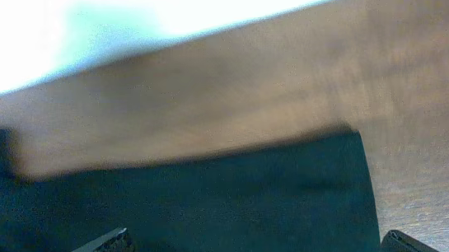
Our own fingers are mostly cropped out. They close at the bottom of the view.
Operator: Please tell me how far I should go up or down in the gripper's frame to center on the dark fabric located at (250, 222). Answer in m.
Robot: The gripper should go 0.104 m down.
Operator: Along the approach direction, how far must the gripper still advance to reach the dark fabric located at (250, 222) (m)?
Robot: 0.131 m in the pointing direction.
